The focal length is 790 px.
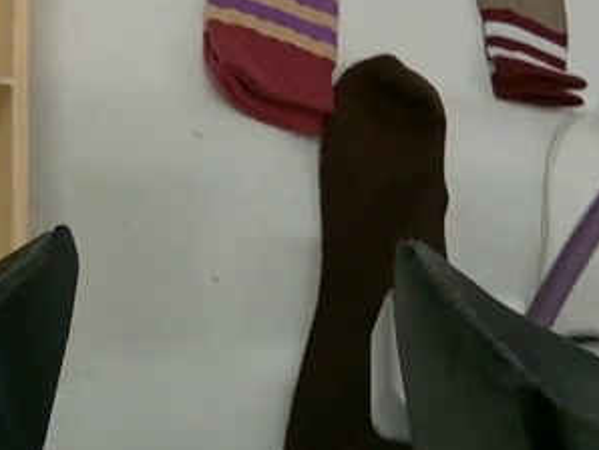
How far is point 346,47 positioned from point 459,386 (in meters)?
0.382

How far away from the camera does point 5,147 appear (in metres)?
0.321

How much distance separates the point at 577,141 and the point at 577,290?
102 mm

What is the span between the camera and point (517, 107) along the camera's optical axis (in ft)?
1.715

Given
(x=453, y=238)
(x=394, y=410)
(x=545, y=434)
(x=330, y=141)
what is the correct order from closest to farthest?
(x=545, y=434) < (x=394, y=410) < (x=330, y=141) < (x=453, y=238)

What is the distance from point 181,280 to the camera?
37.8 centimetres

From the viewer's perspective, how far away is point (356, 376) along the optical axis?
15.87 inches

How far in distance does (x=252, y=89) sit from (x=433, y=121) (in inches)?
4.60

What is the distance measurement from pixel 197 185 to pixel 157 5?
10.1cm

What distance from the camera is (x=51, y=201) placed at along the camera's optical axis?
1.166 ft

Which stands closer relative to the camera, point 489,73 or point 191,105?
point 191,105

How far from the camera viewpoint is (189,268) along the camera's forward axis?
38.2 centimetres

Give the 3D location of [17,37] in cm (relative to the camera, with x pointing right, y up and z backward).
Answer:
(-11.8, 7.8, -31.7)

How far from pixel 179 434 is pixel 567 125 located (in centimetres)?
34.0

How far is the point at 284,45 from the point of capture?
0.426m

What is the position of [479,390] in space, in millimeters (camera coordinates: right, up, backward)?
(21, -19, -94)

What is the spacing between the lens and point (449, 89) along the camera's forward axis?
0.497 meters

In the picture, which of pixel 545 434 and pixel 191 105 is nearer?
pixel 545 434

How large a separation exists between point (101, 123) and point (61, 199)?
0.145 ft

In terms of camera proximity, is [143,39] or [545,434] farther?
[143,39]

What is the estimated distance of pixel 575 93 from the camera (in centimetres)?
54.7

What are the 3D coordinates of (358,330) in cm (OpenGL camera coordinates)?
(3.0, -5.3, -40.9)

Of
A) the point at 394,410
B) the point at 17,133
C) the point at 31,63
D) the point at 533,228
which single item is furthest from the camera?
the point at 533,228
